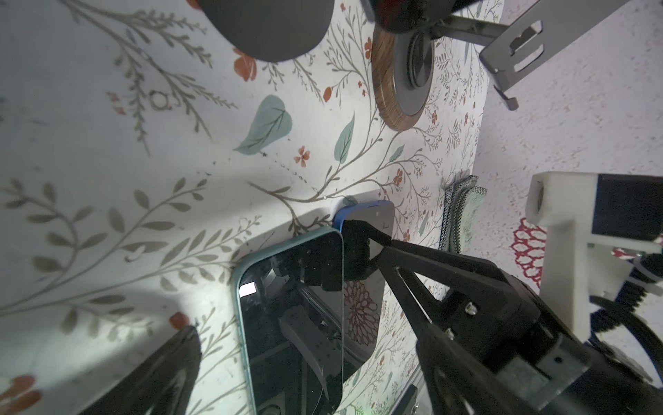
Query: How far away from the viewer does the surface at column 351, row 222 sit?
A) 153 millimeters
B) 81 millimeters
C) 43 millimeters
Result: A) 153 millimeters
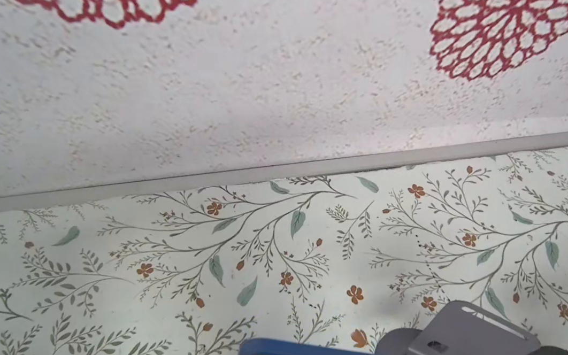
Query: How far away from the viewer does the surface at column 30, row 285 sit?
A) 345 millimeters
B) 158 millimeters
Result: A) 345 millimeters
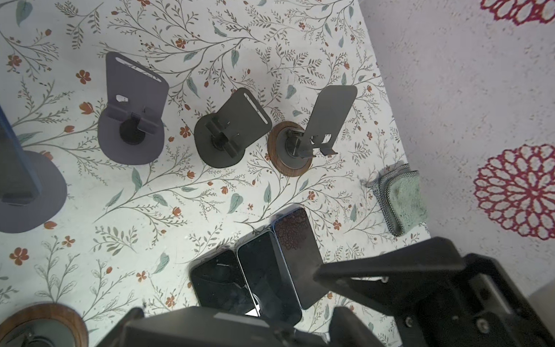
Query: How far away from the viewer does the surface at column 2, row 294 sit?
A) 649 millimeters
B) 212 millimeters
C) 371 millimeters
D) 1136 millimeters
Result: B) 212 millimeters
